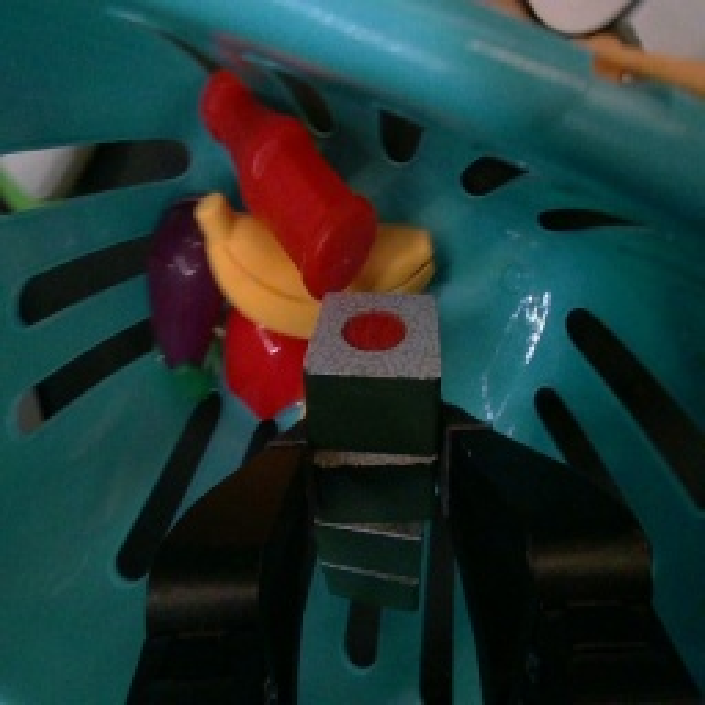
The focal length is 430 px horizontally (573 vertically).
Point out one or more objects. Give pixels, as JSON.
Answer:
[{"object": "teal basket", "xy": [565, 194]}, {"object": "green sushi roll", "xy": [375, 373]}]

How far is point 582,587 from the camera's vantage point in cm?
7.1

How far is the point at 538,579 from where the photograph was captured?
7.1 cm

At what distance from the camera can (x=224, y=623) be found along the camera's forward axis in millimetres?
69
